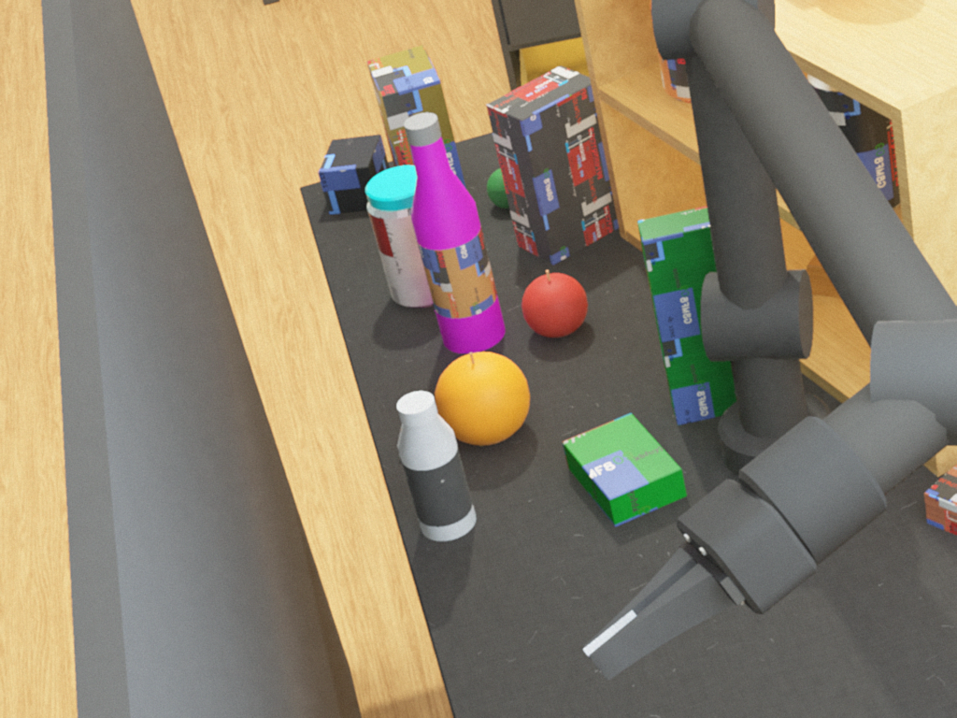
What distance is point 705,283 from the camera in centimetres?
155.4

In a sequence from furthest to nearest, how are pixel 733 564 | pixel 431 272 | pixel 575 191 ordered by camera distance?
pixel 575 191 > pixel 431 272 > pixel 733 564

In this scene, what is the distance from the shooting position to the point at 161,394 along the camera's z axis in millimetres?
1194

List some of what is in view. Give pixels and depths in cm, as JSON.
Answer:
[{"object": "box", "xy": [553, 165], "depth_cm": 191.1}]

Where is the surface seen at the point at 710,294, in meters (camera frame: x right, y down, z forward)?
(0.181, -0.051, 1.546)

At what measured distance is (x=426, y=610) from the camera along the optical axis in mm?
1565

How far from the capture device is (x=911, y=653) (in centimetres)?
141.6

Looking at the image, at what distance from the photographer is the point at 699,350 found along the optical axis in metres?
1.66

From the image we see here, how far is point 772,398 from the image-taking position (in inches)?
62.06

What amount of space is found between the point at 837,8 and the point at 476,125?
2283mm

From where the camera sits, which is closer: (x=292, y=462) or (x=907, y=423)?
(x=907, y=423)

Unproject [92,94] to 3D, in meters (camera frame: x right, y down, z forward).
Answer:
(-0.257, -0.176, 1.324)

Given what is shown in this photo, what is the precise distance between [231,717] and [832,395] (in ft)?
2.54

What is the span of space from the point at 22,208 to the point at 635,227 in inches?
87.81

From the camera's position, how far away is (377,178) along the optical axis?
1.91 m

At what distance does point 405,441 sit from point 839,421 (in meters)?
0.56

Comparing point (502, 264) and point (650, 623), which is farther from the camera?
point (502, 264)

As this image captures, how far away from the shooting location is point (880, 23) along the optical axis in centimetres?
151.0
